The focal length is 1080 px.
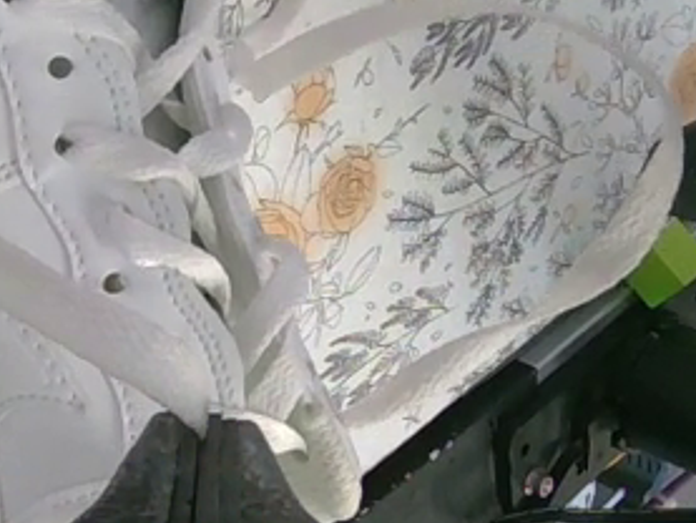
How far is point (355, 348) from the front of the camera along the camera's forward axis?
0.386 meters

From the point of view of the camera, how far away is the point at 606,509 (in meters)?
0.574

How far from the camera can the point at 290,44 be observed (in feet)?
1.057

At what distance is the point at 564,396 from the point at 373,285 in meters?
0.143

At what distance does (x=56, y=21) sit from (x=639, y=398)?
0.381m

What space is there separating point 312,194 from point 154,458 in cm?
23.4

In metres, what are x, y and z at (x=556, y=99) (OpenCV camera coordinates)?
(0.079, -0.062, 0.433)

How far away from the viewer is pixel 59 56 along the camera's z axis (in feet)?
0.618

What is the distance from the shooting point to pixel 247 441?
0.412ft

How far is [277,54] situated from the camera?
1.050 ft

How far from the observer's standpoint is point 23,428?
0.210 metres

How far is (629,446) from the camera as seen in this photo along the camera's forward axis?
52.8cm

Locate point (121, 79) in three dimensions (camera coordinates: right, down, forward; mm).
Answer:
(-41, -33, 192)

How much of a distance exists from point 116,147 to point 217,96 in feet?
0.079

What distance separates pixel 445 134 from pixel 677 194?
194mm

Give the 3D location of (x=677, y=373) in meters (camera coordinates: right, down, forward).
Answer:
(0.144, 0.050, 0.498)

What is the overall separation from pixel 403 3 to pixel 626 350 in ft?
0.752

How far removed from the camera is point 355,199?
363mm
